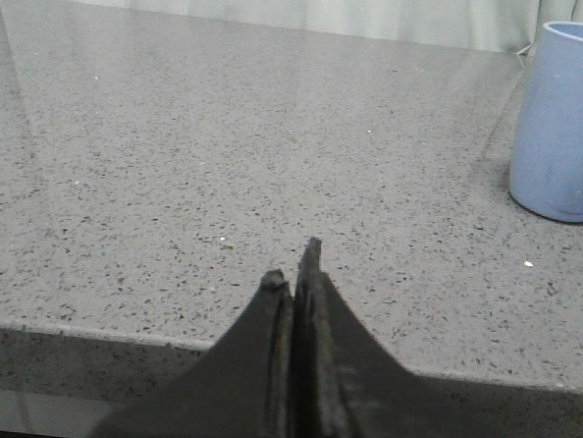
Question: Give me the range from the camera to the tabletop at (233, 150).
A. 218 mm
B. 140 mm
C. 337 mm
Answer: C

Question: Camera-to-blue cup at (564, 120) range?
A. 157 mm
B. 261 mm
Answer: B

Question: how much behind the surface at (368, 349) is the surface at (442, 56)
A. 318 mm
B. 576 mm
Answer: B

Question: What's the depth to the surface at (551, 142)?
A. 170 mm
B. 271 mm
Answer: B

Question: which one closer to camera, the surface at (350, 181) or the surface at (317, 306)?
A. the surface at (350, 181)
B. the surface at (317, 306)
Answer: B

